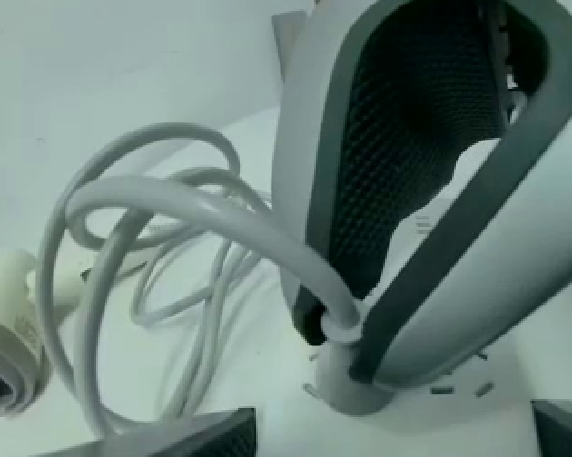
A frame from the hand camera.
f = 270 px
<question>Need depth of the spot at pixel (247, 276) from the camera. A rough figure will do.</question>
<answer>~18 cm</answer>
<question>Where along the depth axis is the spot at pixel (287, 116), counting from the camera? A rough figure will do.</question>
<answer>~8 cm</answer>
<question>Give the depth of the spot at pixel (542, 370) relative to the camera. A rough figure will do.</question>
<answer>~7 cm</answer>
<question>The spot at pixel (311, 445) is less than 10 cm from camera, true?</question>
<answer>yes</answer>
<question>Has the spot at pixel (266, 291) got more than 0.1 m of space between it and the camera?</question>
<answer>yes</answer>
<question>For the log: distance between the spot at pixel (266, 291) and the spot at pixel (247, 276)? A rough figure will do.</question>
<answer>~2 cm</answer>
